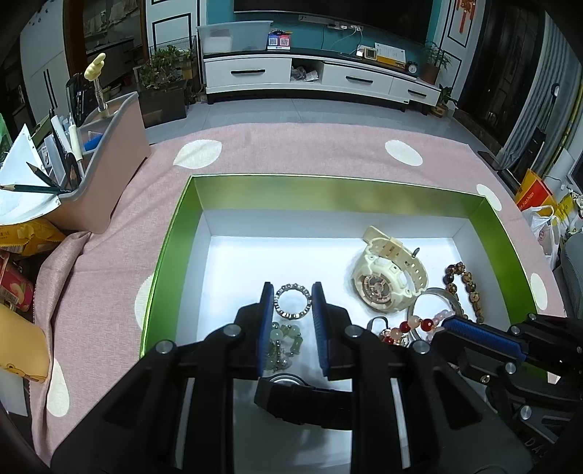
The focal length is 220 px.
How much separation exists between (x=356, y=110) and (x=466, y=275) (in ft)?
5.432

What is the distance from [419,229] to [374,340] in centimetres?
16.7

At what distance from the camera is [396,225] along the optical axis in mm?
194

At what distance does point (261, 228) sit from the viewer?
0.624 ft

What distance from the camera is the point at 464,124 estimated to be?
1828 mm

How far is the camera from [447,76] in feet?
4.919

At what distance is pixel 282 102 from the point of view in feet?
4.736

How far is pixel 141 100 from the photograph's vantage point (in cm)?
104.3

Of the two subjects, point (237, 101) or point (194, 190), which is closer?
point (194, 190)

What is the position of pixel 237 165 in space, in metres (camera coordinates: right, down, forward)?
(-0.068, -0.081, 0.266)

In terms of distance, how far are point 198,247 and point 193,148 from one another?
0.188 metres

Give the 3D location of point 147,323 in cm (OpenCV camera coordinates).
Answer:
(-6.7, 4.3, 8.3)

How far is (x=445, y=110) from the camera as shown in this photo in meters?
1.730

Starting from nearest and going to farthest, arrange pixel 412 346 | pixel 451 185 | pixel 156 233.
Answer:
pixel 412 346 < pixel 156 233 < pixel 451 185

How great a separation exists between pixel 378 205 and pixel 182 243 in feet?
0.492

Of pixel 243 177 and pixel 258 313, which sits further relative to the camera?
pixel 243 177

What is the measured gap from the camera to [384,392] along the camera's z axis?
0.160 ft
